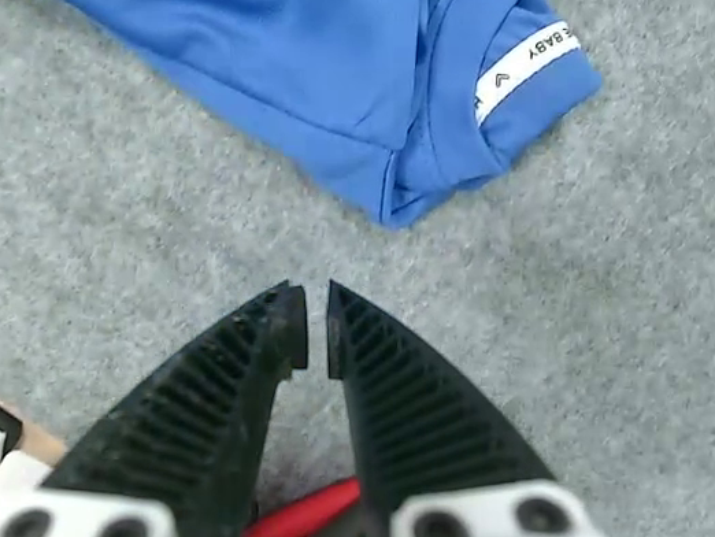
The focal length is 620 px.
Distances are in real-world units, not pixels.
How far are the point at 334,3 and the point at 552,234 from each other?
130 mm

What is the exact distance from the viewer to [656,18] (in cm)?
23.7

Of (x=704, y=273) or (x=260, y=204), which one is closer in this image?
(x=260, y=204)

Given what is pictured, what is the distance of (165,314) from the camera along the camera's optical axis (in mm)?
245

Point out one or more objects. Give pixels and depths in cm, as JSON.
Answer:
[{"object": "white label", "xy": [528, 63], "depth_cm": 20.6}]

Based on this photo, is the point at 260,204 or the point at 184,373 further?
the point at 260,204

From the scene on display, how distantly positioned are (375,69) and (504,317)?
12.5cm

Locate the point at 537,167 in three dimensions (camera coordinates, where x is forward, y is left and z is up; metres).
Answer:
(0.248, -0.071, 0.040)

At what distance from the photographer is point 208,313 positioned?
24.8 cm

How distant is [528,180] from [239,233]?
4.56 inches

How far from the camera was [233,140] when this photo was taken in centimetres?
22.5

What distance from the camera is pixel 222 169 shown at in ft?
0.748

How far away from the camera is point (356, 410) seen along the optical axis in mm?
102

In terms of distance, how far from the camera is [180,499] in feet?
0.269

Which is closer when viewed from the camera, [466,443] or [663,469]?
[466,443]

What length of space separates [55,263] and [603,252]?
219 mm

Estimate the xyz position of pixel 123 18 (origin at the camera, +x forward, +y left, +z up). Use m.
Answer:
(0.192, 0.075, 0.080)

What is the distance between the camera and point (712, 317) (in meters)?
0.288
